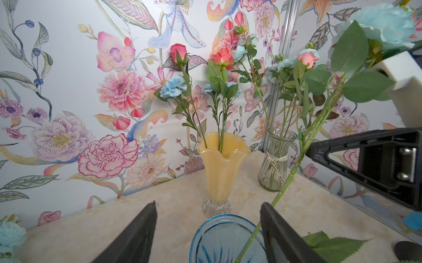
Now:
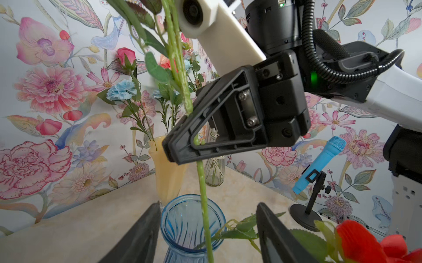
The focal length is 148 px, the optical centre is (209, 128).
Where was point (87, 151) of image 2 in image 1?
[150, 143]
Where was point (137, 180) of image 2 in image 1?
[192, 172]
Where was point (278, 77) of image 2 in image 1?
moved
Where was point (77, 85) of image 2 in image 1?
[139, 86]
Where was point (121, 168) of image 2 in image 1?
[178, 160]
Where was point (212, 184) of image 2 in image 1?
[269, 188]
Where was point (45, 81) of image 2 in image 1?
[116, 84]
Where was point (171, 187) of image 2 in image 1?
[220, 187]
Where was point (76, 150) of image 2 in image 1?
[141, 142]
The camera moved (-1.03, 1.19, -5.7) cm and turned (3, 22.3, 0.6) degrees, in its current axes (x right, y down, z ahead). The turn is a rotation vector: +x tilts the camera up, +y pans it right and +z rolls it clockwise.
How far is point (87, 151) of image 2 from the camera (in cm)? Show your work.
In image 1: (150, 143)
Lens distortion: small
Without the rotation = (150, 143) rotated by (-3, -22.3, -0.6) degrees = (65, 158)
Parallax in x = 65 − 87 = -22 px
Pixels from centre = 65 − 209 = -144 px
Depth = (focal length × move right − pixels from centre × move ahead) / parallax = (148 × (-1.03) − (-144) × (-5.7)) / (-22) = (-152.44 − 820.8) / (-22) = -973.24 / (-22) = 44.2 cm
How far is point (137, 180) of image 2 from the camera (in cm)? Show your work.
In image 1: (192, 172)
Lens distortion: small
Without the rotation = (192, 172) rotated by (-3, -22.3, -0.6) degrees = (127, 188)
Parallax in x = 127 − 137 = -10 px
Pixels from centre = 127 − 209 = -82 px
Depth = (focal length × move right − pixels from centre × move ahead) / parallax = (148 × (-1.03) − (-82) × (-5.7)) / (-10) = (-152.44 − 467.4) / (-10) = -619.84 / (-10) = 62.0 cm
